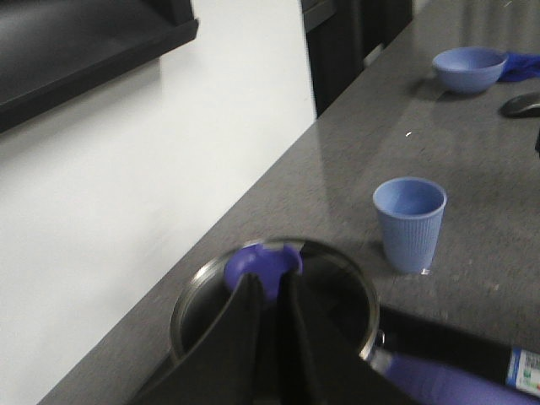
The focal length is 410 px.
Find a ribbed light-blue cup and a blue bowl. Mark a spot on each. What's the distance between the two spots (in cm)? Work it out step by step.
Ribbed light-blue cup: at (409, 202), depth ≈ 53.4 cm
Blue bowl: at (469, 69), depth ≈ 94.6 cm
Gap in the image plane ≈ 39.3 cm
Depth gap = 94.6 - 53.4 = 41.2 cm
Straight-line distance = sqrt(gap in the image plane^2 + depth gap^2) = sqrt(39.3^2 + 41.2^2) = 56.9 cm
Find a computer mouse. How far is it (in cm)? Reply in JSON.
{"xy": [526, 105], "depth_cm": 78.8}
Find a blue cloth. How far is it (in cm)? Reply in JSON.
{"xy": [521, 67], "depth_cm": 94.1}
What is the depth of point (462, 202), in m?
0.63
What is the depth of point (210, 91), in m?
0.62
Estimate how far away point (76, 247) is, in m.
0.48
